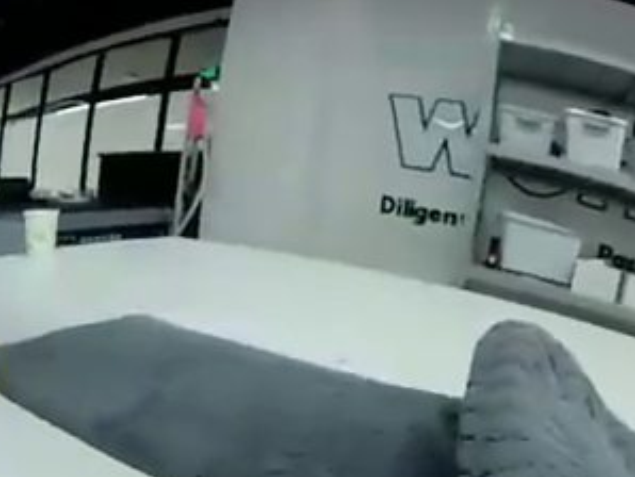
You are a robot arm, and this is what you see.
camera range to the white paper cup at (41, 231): 0.72 m
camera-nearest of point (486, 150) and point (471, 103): Point (486, 150)
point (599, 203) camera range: 2.22 m
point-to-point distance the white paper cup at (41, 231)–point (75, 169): 4.34 m
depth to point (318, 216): 2.83 m
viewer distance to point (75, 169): 4.42 m
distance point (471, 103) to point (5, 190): 3.03 m
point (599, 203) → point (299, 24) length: 2.12 m
